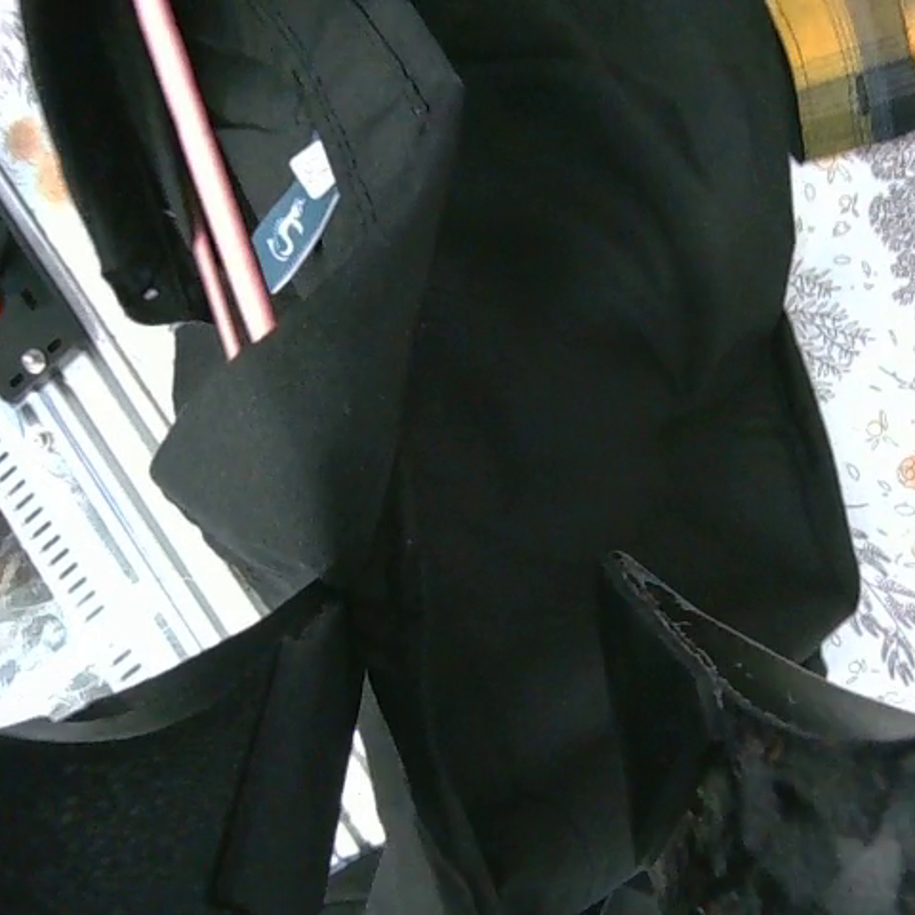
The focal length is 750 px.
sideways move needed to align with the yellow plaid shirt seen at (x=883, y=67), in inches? That's 6.9 inches to the right.
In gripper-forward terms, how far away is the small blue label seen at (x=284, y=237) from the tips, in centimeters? That'd be 6.6 centimeters.
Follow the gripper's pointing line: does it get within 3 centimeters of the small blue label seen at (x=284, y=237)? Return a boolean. false
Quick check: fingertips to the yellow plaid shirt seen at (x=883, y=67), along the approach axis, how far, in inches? That'd be 10.5 inches.
